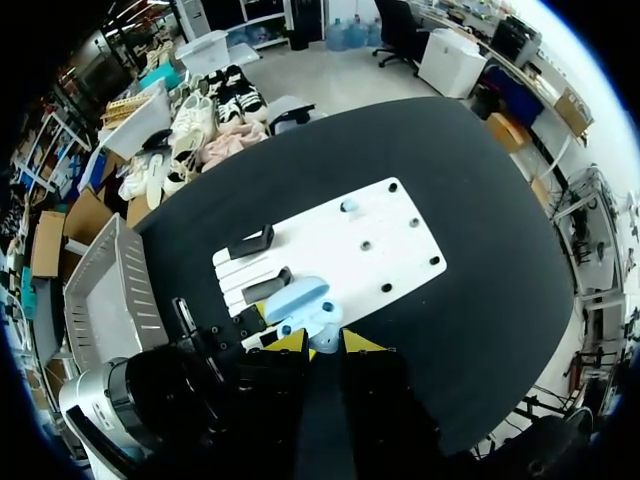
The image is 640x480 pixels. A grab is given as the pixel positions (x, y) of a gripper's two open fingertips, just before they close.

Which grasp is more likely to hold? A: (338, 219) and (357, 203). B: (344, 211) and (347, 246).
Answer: A

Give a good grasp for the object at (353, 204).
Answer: [[334, 208], [363, 214]]

